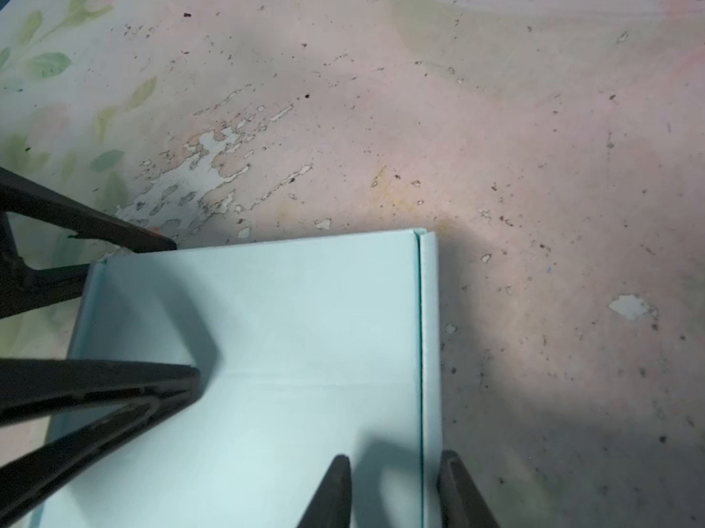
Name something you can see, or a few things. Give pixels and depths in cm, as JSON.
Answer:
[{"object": "narrow edge strip", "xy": [430, 333], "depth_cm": 10.7}]

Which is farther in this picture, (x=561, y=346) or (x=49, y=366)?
(x=561, y=346)

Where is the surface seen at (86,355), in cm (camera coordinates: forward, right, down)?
(14.7, -10.9, 3.6)

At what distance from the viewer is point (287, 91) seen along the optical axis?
22.2 centimetres

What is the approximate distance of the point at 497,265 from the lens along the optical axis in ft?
0.476

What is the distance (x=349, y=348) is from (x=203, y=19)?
0.916ft

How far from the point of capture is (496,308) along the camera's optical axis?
0.456 ft

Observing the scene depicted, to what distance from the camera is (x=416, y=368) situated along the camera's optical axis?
0.340ft

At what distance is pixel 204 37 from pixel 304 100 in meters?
0.111

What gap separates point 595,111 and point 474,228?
84 mm

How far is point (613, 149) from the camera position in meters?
0.146

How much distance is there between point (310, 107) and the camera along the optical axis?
0.212 m

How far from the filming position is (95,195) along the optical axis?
0.243 m

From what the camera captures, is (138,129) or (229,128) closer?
(229,128)

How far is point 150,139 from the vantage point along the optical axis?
0.805ft

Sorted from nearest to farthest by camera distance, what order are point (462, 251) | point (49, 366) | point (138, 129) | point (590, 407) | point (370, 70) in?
1. point (49, 366)
2. point (590, 407)
3. point (462, 251)
4. point (370, 70)
5. point (138, 129)

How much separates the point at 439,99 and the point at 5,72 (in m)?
0.380

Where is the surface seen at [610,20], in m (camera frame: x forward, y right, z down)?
(0.169, 0.140, -0.124)
